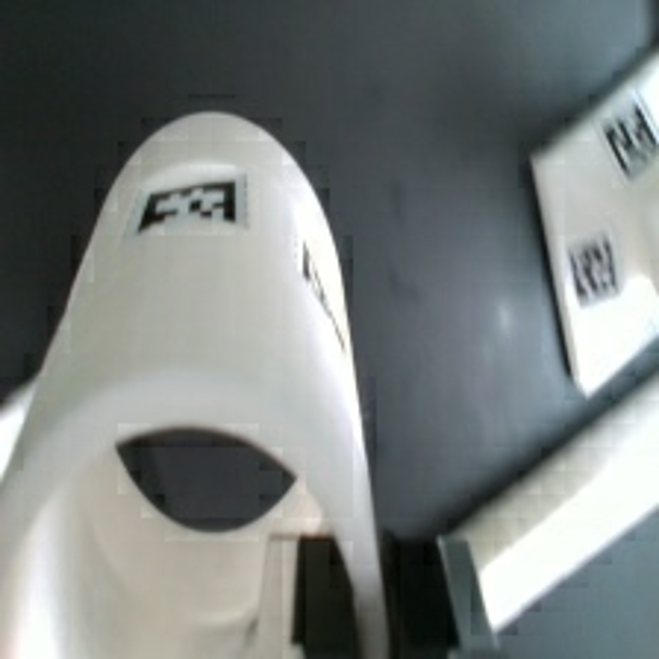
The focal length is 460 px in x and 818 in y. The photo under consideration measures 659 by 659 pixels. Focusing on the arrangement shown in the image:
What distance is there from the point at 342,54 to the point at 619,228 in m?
0.153

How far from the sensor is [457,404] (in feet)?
0.898

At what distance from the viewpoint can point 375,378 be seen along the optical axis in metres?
0.264

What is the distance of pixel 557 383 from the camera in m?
0.281

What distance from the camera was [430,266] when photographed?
25.9 cm

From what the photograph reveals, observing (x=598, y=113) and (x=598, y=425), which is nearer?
(x=598, y=113)

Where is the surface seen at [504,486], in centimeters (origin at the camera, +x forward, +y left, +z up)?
(28.6, -10.5, -5.6)

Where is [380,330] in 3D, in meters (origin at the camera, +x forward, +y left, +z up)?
(0.260, -0.026, -0.002)

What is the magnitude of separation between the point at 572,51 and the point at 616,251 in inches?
2.56

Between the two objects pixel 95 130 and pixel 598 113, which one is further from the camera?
pixel 598 113

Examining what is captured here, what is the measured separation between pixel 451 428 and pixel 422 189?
82mm

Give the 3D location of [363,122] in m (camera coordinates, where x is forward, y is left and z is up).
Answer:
(0.243, -0.015, 0.059)

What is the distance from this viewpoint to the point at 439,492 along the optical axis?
0.280 m

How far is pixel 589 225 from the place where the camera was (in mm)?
251

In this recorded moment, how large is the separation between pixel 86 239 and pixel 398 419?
6.84 inches

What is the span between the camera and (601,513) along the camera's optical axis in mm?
265

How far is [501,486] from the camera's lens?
0.286m

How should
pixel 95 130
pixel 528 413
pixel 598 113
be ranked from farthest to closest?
pixel 528 413
pixel 598 113
pixel 95 130

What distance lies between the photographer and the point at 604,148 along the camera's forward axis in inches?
9.74

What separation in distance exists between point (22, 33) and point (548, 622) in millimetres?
353

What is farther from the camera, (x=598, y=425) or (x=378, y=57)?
(x=598, y=425)

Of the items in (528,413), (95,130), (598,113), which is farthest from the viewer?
(528,413)

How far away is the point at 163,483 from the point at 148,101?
11.4cm
